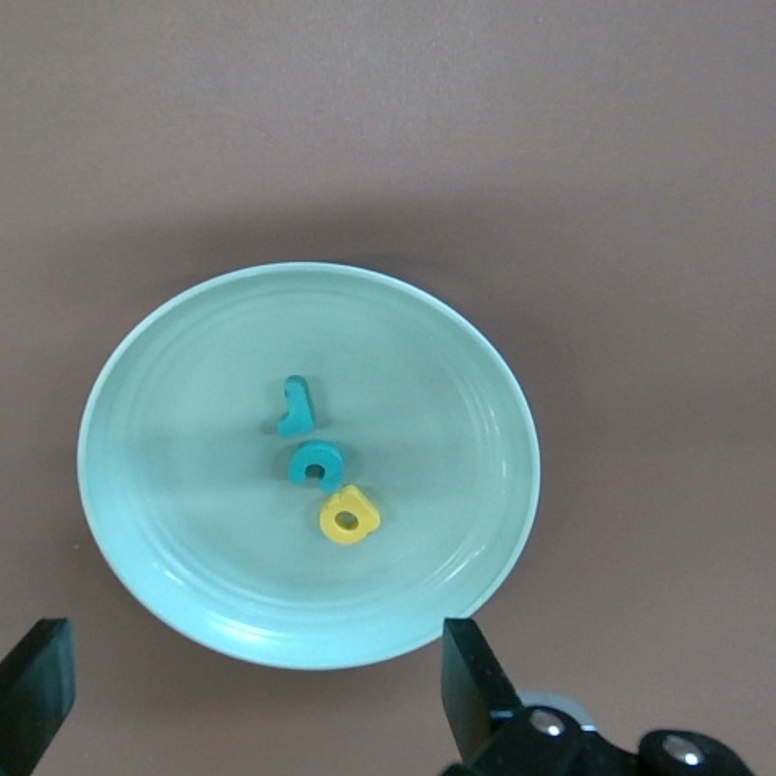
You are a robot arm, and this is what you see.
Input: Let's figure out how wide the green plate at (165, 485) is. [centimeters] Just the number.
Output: 19.4
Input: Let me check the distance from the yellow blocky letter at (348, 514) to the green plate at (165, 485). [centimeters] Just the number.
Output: 8.7
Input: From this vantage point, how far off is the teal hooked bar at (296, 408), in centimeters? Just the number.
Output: 27.1
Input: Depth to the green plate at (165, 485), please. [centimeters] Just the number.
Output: 29.3
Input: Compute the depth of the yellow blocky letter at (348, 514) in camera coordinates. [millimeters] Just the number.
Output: 297
